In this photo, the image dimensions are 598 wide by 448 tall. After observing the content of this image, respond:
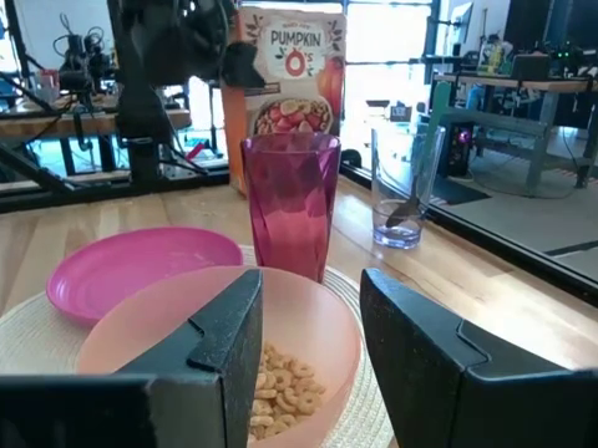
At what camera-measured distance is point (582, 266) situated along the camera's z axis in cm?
216.4

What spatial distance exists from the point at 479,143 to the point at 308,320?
3799 millimetres

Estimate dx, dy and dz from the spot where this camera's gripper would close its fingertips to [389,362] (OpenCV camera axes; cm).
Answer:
(1.3, 1.1, -2.4)

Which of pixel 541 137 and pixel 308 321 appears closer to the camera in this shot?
pixel 308 321

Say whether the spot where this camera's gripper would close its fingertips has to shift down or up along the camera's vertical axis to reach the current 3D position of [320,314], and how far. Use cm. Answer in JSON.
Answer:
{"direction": "down", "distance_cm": 4.5}

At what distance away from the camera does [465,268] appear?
46.3cm

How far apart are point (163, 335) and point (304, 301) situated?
0.111 metres

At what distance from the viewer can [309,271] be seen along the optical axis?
1.220 feet

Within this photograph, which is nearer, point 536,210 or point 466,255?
point 466,255

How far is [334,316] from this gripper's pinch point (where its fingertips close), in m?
0.174

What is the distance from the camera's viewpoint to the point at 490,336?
0.226ft

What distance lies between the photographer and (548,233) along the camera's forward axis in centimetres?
254.4

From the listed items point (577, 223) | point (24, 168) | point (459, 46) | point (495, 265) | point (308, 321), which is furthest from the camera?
point (459, 46)

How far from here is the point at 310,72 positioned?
0.672 m

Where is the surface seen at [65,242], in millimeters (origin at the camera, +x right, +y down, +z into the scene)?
(-306, 24, 514)

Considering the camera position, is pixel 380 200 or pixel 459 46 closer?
pixel 380 200

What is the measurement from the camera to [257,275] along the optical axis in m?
0.102

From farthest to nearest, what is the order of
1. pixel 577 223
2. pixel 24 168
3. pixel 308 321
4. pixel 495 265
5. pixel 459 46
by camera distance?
pixel 459 46, pixel 577 223, pixel 24 168, pixel 495 265, pixel 308 321

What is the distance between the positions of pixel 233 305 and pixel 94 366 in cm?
21.4

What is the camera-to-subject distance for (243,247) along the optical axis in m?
0.506

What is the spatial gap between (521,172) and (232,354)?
418.4 cm

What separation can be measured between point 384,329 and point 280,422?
0.185m

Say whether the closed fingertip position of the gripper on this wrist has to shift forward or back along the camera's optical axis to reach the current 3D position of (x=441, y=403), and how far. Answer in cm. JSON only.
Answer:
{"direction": "back", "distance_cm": 4.4}

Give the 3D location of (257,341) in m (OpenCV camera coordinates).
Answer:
(-0.010, 0.027, 0.091)

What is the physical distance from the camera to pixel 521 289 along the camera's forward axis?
0.425 m

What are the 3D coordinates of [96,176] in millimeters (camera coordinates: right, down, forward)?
(-380, -90, 741)

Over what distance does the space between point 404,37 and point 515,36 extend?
1045 mm
